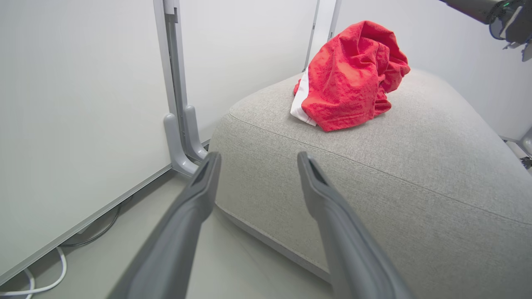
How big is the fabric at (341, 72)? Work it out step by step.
Actual size ≈ 14.2 cm
Endpoints: (313, 57), (386, 97)
Apparent size = sqrt((386 - 313)^2 + (97 - 57)^2) = 83 px
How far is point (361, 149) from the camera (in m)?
0.290
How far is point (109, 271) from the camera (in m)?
0.432
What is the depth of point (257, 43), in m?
0.855
